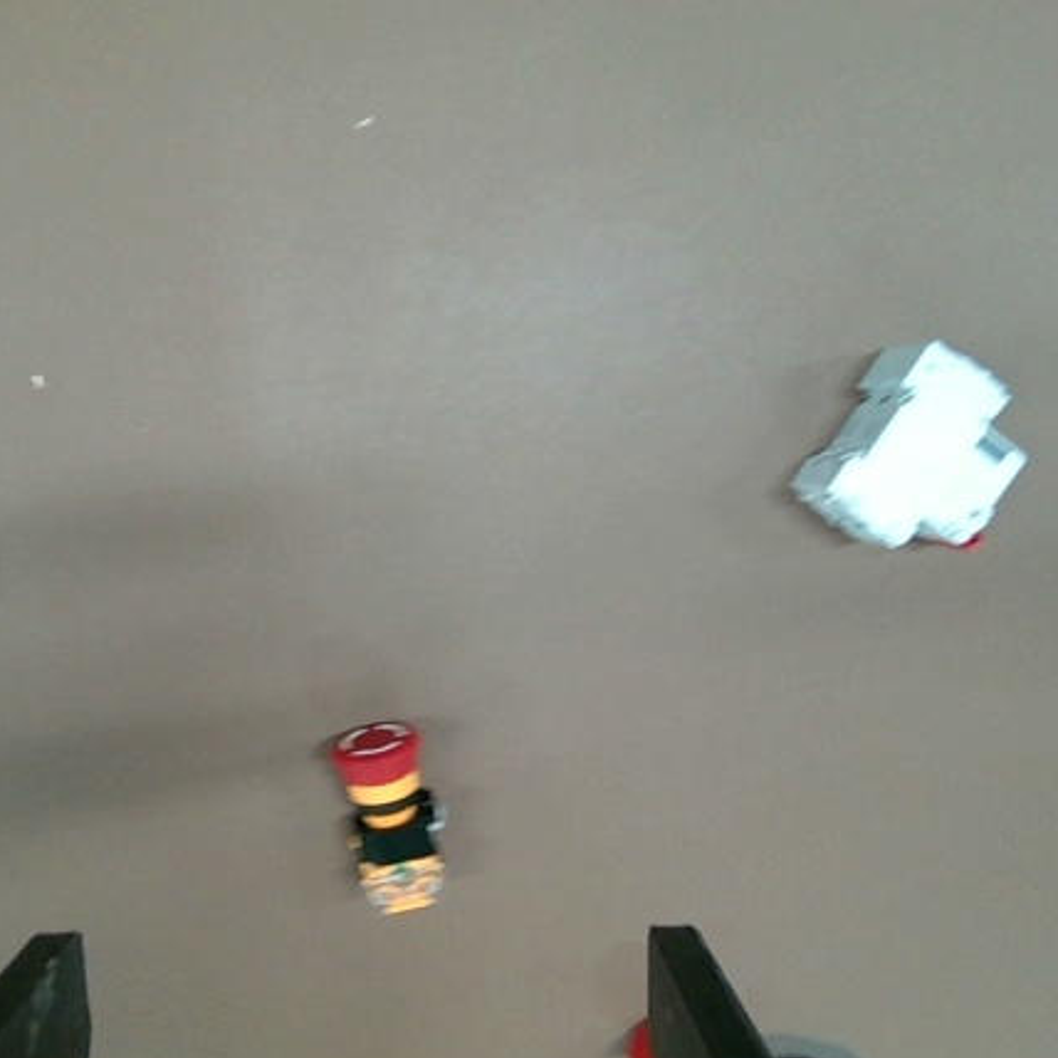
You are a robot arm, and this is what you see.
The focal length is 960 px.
Measured side to side, is the white circuit breaker near (915,468) larger than 0.05 m?
Yes
How far into the scene is the white circuit breaker near (915,468), counting from the camera? Tell me briefly.
The camera is separated from the white circuit breaker near (915,468) by 0.392 m.
